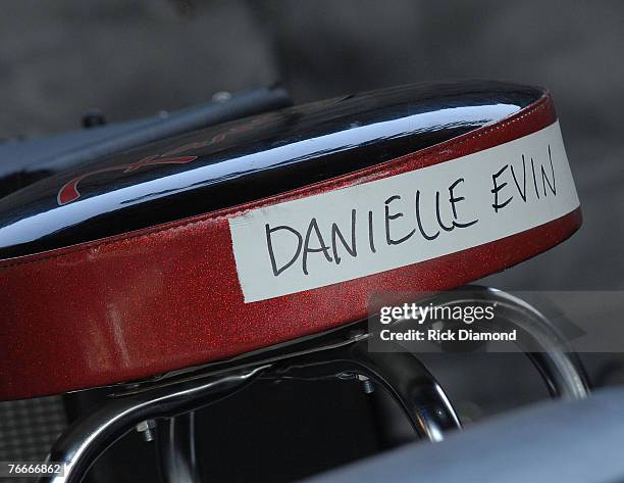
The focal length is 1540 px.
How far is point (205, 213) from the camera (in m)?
0.928
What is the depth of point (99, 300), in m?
0.936
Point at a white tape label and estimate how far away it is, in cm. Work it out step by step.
Position in the image: (404, 216)
Endpoints: (239, 262), (569, 171)
Size in the image = √((569 - 239)² + (262 - 171)²) = 342 px
Physical size ≈ 21.0 cm
Distance = focal length × physical size / size in the image = 1540 × 21.0 / 342 = 94.6 cm
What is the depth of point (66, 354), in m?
0.950
